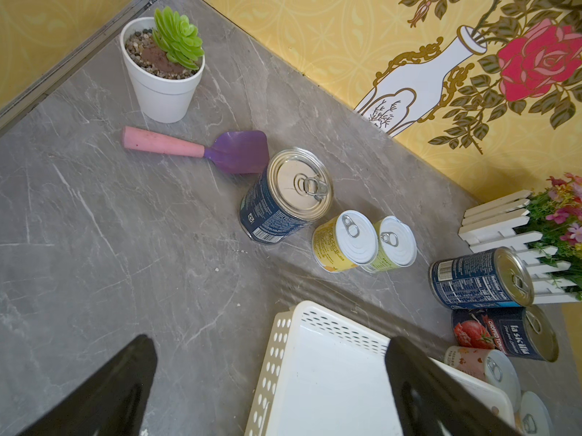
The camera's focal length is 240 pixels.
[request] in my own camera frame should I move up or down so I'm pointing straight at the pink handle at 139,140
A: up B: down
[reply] A
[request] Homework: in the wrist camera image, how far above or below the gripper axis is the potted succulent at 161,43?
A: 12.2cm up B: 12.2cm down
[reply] A
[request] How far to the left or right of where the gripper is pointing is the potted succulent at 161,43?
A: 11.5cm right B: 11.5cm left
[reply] B
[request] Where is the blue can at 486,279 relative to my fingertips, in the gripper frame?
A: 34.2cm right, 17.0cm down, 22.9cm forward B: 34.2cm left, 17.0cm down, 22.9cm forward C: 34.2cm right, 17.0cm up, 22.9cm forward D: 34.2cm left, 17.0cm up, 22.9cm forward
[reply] A
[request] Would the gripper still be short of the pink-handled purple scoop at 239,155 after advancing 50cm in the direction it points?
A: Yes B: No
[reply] B
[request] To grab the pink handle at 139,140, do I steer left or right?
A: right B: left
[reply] B
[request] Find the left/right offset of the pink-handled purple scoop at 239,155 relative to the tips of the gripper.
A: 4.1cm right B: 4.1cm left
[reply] B
